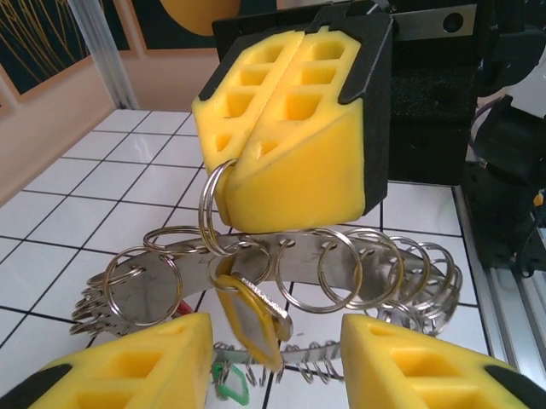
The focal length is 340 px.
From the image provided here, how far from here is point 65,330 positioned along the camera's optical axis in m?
0.375

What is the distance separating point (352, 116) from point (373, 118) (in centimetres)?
1.3

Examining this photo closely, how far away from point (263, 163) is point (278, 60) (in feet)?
0.133

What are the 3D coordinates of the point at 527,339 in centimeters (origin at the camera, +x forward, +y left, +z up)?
(32.4, -24.8, -12.9)

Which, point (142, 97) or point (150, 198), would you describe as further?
point (142, 97)

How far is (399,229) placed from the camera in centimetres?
44.1

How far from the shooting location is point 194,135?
666 mm

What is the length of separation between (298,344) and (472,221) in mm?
278

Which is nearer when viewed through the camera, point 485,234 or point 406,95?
point 406,95

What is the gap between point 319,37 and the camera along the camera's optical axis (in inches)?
4.00

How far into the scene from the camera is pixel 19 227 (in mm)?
509

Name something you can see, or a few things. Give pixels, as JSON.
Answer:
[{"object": "keyring", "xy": [341, 273]}]

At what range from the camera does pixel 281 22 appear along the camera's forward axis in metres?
0.126

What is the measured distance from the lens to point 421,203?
47.5 centimetres

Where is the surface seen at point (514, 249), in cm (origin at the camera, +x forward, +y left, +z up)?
(39.2, -28.6, -5.0)

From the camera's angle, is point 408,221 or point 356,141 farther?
point 408,221

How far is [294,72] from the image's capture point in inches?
3.71

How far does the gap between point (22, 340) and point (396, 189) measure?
0.510 meters
